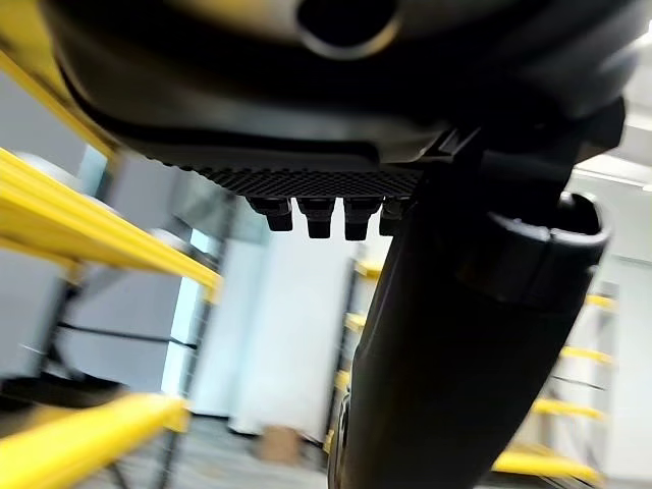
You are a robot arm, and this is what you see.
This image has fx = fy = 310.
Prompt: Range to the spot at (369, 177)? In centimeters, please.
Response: 7.2 centimeters or so.

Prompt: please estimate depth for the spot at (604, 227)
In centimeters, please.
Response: Around 5.5 centimeters.

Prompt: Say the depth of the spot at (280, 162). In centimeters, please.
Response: The camera is 6.0 centimeters from the spot at (280, 162).

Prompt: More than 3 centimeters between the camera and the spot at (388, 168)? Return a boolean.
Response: true

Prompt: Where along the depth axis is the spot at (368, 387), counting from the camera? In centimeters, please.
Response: Somewhere near 7.4 centimeters.

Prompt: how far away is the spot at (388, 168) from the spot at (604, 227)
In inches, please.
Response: approx 1.6 inches

